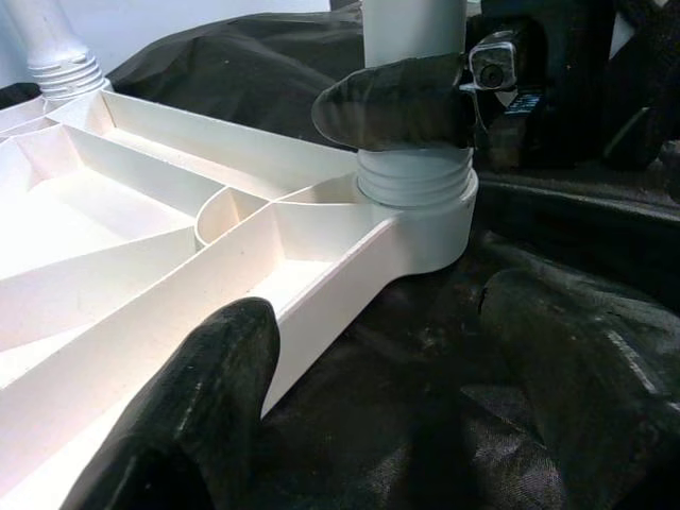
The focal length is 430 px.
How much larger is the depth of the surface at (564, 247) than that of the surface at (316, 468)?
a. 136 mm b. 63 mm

b.

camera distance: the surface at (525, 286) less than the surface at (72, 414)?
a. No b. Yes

b.

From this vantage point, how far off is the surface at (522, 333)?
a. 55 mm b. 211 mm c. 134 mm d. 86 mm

d.

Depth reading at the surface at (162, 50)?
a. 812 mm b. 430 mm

b.

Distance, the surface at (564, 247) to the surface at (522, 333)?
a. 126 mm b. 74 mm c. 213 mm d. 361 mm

a.

